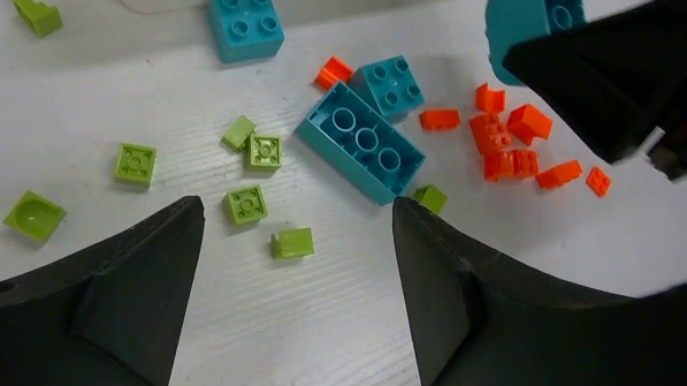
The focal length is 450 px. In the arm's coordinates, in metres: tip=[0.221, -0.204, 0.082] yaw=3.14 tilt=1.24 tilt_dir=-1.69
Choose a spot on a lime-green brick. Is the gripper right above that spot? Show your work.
Lime-green brick: pixel (36, 217)
Going straight down, the gripper lands at: (255, 242)
Error right in the picture ≈ -0.095 m
Error up in the picture ≈ 0.004 m
Picture right, in the arm's axes = (cos(yaw), sin(yaw)) = (cos(3.14), sin(3.14)) = (-1.000, 0.002)
Picture up, in the arm's axes = (-sin(yaw), cos(yaw)) = (-0.002, -1.000)
Move = error right × picture right + error up × picture up = -0.095 × (-1.000, 0.002) + 0.004 × (-0.002, -1.000) = (0.095, -0.004) m
Goal = tip + move = (0.221, -0.204) + (0.095, -0.004) = (0.316, -0.208) m
Distance to move = √(0.095² + (-0.004)²) = 0.095 m
Lined up (within 0.02 m)? 0.095 ≥ 0.02, so no
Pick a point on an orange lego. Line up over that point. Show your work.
Orange lego: pixel (527, 122)
Going straight down, the gripper lands at: (255, 242)
Error right in the picture ≈ 0.170 m
Error up in the picture ≈ 0.081 m
Picture right, in the arm's axes = (cos(yaw), sin(yaw)) = (cos(3.14), sin(3.14)) = (-1.000, 0.002)
Picture up, in the arm's axes = (-sin(yaw), cos(yaw)) = (-0.002, -1.000)
Move = error right × picture right + error up × picture up = 0.170 × (-1.000, 0.002) + 0.081 × (-0.002, -1.000) = (-0.170, -0.081) m
Goal = tip + move = (0.221, -0.204) + (-0.170, -0.081) = (0.051, -0.285) m
Distance to move = √((-0.170)² + (-0.081)²) = 0.188 m
Lined up already (within 0.02 m)? 0.188 ≥ 0.02, so no
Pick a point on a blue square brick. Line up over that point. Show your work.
Blue square brick: pixel (243, 17)
Going straight down, the gripper lands at: (255, 242)
Error right in the picture ≈ -0.016 m
Error up in the picture ≈ 0.112 m
Picture right, in the arm's axes = (cos(yaw), sin(yaw)) = (cos(3.14), sin(3.14)) = (-1.000, 0.002)
Picture up, in the arm's axes = (-sin(yaw), cos(yaw)) = (-0.002, -1.000)
Move = error right × picture right + error up × picture up = -0.016 × (-1.000, 0.002) + 0.112 × (-0.002, -1.000) = (0.016, -0.112) m
Goal = tip + move = (0.221, -0.204) + (0.016, -0.112) = (0.237, -0.316) m
Distance to move = √(0.016² + (-0.112)²) = 0.113 m
Lined up already (within 0.02 m)? 0.113 ≥ 0.02, so no
